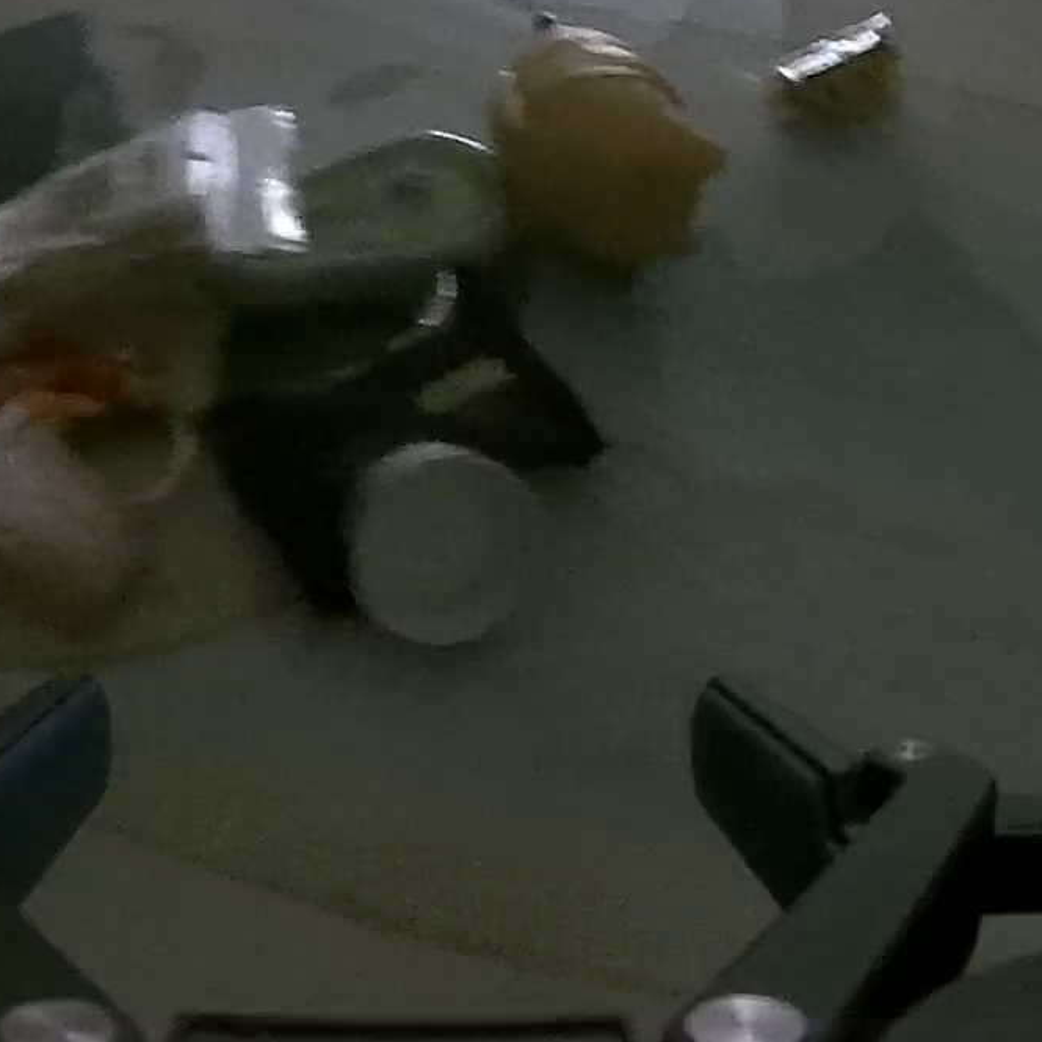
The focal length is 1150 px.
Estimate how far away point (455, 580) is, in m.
0.222
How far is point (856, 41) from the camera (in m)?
0.308
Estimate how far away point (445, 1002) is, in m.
0.182
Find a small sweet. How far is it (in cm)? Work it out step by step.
Position in the image: (608, 168)
Endpoints: (494, 98), (699, 195)
Span in the image = sqrt((699 - 494)**2 + (195 - 98)**2) = 227 px
Physical span ~ 5.6 cm
Distance = focal length * physical span / span in the image = 1150 * 5.6 / 227 = 28.4 cm
